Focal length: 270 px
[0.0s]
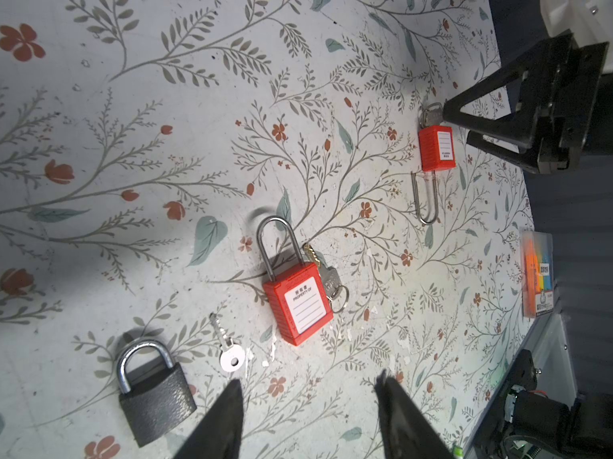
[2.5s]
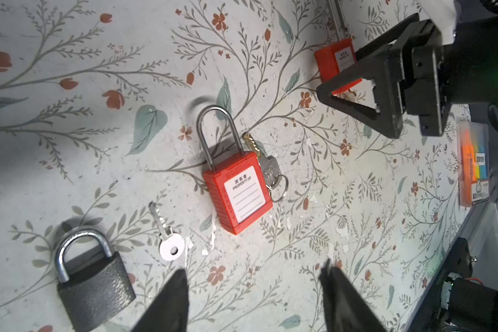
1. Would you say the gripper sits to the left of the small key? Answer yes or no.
no
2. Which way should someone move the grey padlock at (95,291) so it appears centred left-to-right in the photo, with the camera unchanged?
right
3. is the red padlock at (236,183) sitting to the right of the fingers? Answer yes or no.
no
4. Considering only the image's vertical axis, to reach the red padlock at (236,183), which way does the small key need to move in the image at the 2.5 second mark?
up
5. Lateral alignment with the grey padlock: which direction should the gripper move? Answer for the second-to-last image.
left
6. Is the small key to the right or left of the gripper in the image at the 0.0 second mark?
left
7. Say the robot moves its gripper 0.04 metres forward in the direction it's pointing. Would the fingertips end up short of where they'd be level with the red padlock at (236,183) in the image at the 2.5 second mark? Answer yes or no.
yes
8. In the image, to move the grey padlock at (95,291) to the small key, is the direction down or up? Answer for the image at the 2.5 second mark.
up
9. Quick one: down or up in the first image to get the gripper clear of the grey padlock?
up
